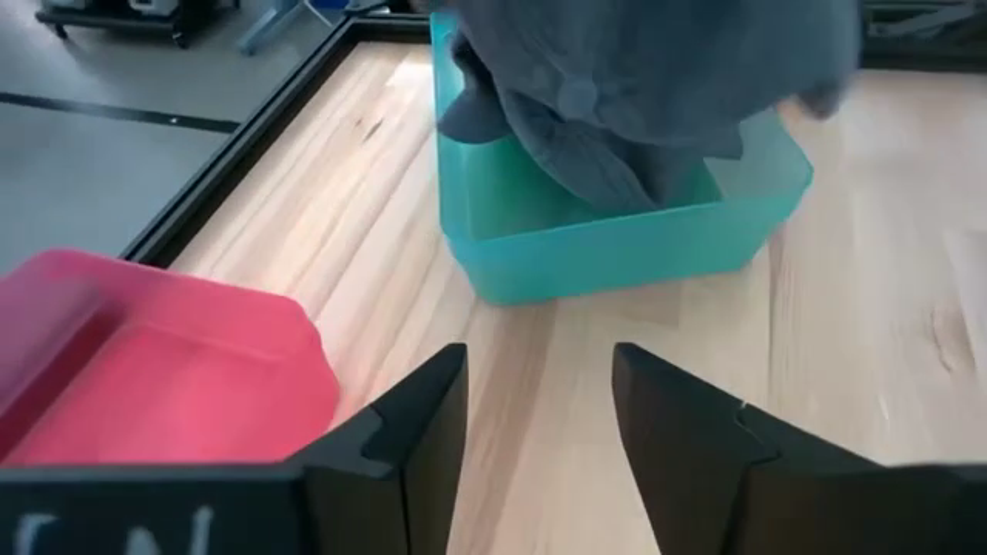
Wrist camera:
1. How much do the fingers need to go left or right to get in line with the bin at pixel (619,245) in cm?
right 5.3cm
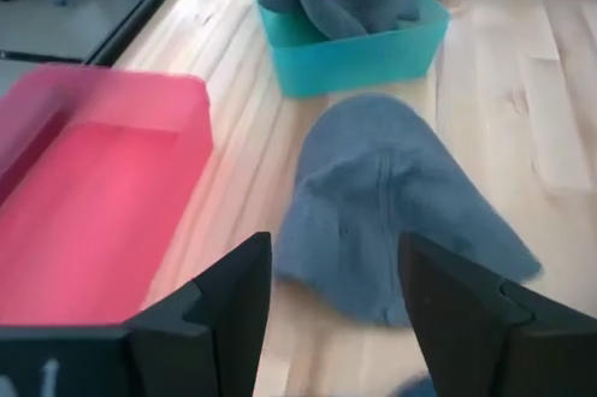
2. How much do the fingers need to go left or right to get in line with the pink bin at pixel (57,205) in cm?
left 23.6cm
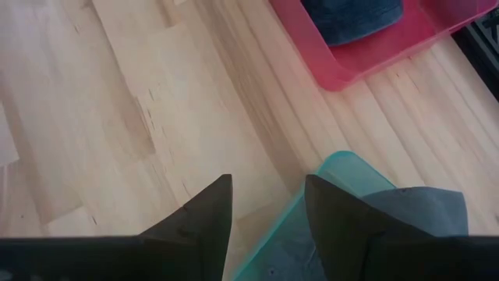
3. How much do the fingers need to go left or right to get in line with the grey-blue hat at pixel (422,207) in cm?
right 10.6cm
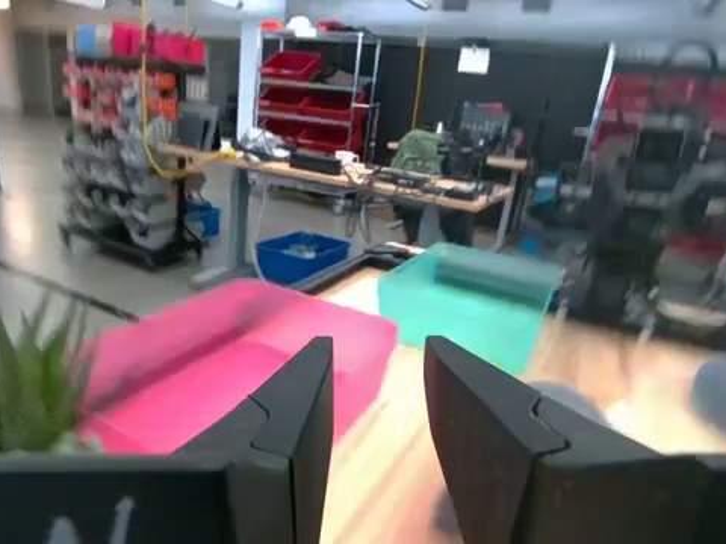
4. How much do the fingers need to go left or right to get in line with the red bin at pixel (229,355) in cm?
left 12.3cm
